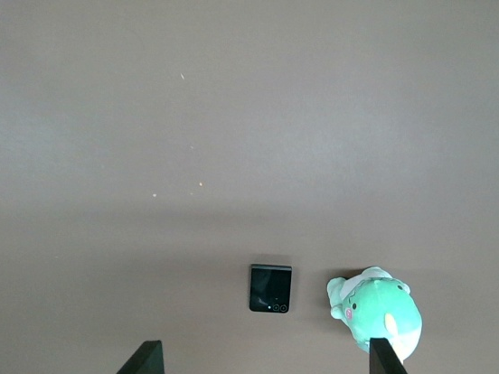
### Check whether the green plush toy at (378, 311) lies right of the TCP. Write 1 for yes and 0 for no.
1

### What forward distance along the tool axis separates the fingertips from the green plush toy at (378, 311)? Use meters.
The green plush toy at (378, 311) is 0.274 m ahead.

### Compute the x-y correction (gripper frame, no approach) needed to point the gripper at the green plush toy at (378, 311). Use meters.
Aligning the claw with the green plush toy at (378, 311) in the gripper frame takes 0.127 m right and 0.092 m down.

